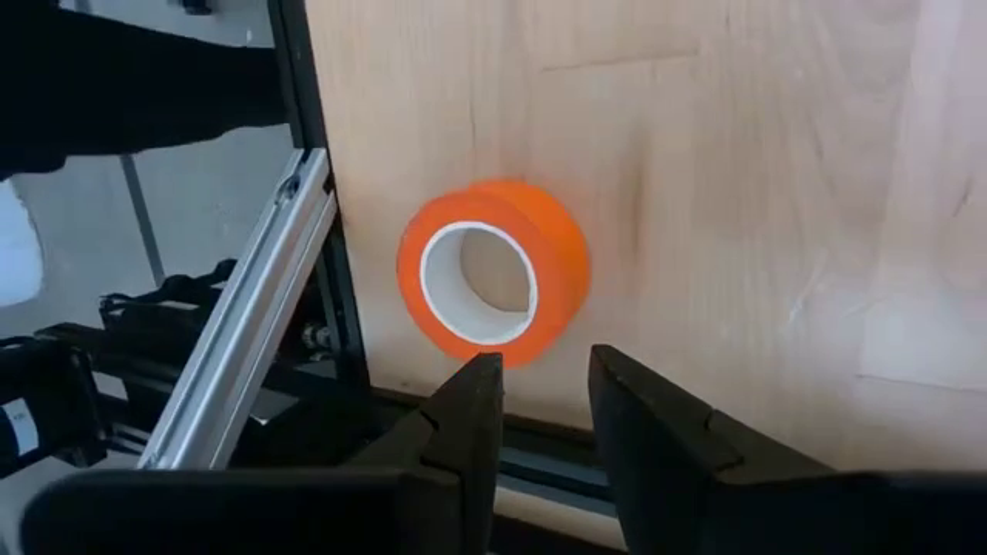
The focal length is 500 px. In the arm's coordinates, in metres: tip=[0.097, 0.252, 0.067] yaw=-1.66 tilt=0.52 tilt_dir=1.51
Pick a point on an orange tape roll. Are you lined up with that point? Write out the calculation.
Orange tape roll: at (501, 207)
Going straight down, the gripper lands at: (626, 278)
Error right in the image ≈ -0.034 m
Error up in the image ≈ 0.023 m
Image right, in the arm's axes = (cos(yaw), sin(yaw)) = (cos(-1.66), sin(-1.66)) = (-0.089, -0.996)
Image up, in the arm's axes = (-sin(yaw), cos(yaw)) = (0.996, -0.089)
Move = error right × image right + error up × image up = -0.034 × (-0.089, -0.996) + 0.023 × (0.996, -0.089) = (0.026, 0.032) m
New position = tip + move = (0.097, 0.252) + (0.026, 0.032) = (0.123, 0.284) m
Length of the move = √(0.026² + 0.032²) = 0.041 m
Lined up (within 0.02 m)? 0.041 ≥ 0.02, so no
